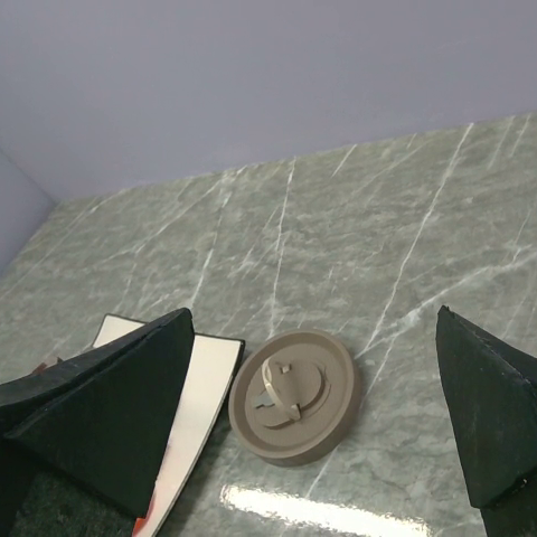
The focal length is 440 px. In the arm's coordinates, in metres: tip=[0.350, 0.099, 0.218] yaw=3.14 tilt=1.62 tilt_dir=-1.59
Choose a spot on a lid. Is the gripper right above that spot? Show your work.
Lid: at (294, 397)
Spot straight below the gripper: (443, 491)
Error right in the picture: about -0.105 m
Error up in the picture: about 0.078 m
Picture right, in the arm's axes = (cos(yaw), sin(yaw)) = (cos(3.14), sin(3.14)) = (-1.000, 0.002)
Picture up, in the arm's axes = (-sin(yaw), cos(yaw)) = (-0.002, -1.000)
Move = error right * picture right + error up * picture up = -0.105 * (-1.000, 0.002) + 0.078 * (-0.002, -1.000) = (0.105, -0.078) m
Goal = tip + move = (0.350, 0.099) + (0.105, -0.078) = (0.455, 0.021) m
Length of the move = sqrt(0.105^2 + (-0.078)^2) = 0.131 m
Lined up (within 0.02 m)? 0.131 >= 0.02, so no
